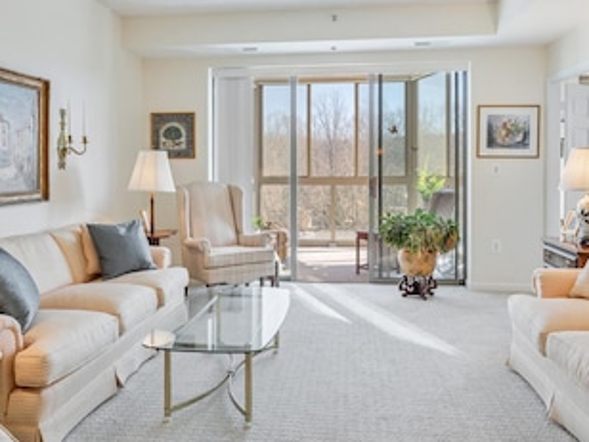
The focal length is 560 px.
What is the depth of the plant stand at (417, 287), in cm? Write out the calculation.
Opposite edges: (397, 287), (436, 287)
Physical size: about 38.0 cm
Size in the image = 436 - 397 = 39 px
Distance = focal length * physical size / size in the image = 560 * 38.0 / 39 = 545.6 cm
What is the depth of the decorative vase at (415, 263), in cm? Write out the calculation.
Opposite edges: (397, 259), (437, 259)
Physical size: about 38.3 cm
Size in the image = 437 - 397 = 40 px
Distance = focal length * physical size / size in the image = 560 * 38.3 / 40 = 536.2 cm
